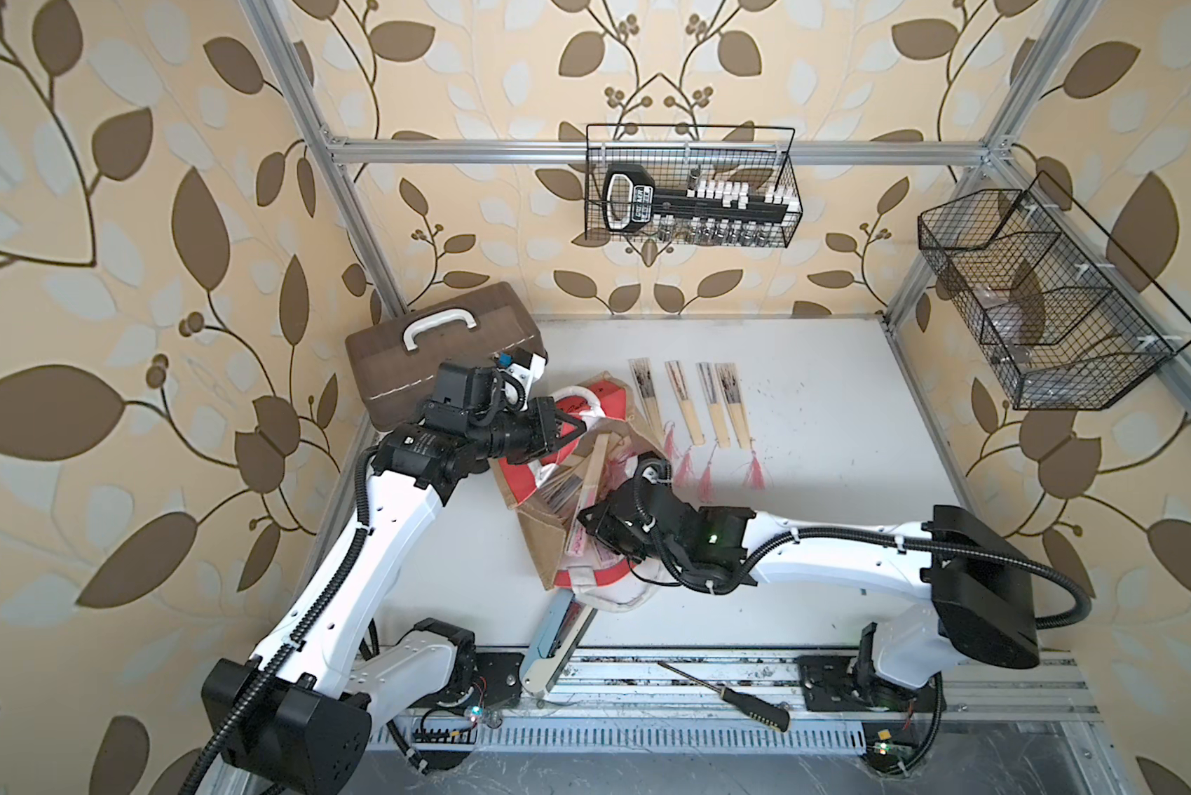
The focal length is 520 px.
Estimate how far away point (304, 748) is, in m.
0.403
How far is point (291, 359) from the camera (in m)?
0.870
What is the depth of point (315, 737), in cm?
37.5
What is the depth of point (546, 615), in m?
0.797
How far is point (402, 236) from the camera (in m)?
1.090
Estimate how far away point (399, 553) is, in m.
0.454
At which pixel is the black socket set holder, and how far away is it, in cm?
(631, 202), 85.3 cm
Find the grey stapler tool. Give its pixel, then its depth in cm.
(567, 623), 78.4 cm
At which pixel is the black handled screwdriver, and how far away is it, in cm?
(767, 713), 71.0 cm
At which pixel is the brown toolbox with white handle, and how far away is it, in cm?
(401, 356), 89.3 cm
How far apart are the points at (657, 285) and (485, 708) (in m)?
0.866
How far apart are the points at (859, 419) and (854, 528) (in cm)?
61.7
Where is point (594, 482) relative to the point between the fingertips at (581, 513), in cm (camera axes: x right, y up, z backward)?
1.9, 4.1, -2.6
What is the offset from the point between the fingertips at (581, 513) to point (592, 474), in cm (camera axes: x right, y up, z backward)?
1.5, 4.9, -4.5
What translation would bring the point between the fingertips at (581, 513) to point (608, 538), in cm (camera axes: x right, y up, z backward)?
4.2, -0.7, 9.6
